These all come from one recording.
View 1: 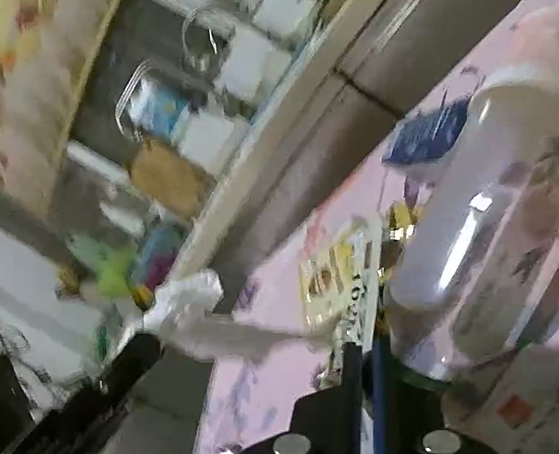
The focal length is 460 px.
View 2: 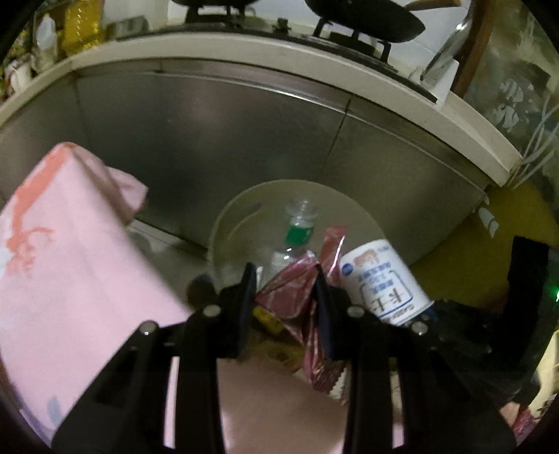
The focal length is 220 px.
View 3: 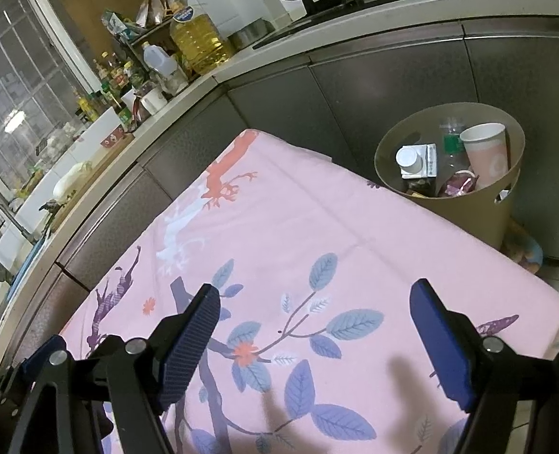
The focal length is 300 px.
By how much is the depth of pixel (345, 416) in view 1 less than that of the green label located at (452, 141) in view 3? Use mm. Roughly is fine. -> 267mm
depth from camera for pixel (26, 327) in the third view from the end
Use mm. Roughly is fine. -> 1710mm
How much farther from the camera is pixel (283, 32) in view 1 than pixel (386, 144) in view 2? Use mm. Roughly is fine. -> 798mm
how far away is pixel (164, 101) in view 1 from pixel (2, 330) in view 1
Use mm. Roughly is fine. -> 1193mm
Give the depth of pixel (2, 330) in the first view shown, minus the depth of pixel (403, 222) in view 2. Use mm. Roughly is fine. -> 1219mm
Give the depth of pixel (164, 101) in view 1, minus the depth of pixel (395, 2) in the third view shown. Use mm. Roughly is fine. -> 953mm
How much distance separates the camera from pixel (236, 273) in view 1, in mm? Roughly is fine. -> 978mm
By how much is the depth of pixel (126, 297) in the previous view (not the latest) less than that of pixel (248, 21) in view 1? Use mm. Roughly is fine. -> 986mm
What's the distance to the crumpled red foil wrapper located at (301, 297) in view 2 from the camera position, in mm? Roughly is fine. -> 106mm
